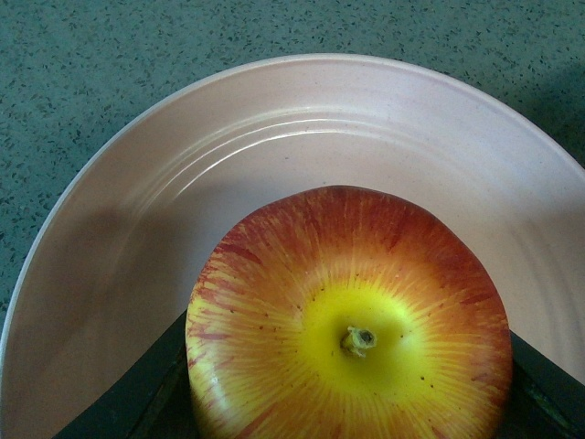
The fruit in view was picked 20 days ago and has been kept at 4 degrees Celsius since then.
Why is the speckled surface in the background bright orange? It isn't orange; the speckled surface is a dull green or teal with dark flecks.
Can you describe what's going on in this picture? A red and yellow apple is seen from above, with its short stem pointing up toward the camera. Dark gripper fingers reach in on both sides of it, over a pale round plate. The plate rests on a speckled greenish surface.
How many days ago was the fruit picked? The fruit was picked 20 days ago.
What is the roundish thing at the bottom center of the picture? It's an apple with red and yellow streaked skin.
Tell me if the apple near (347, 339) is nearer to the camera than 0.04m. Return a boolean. False
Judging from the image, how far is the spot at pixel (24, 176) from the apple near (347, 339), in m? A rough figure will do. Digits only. 0.16
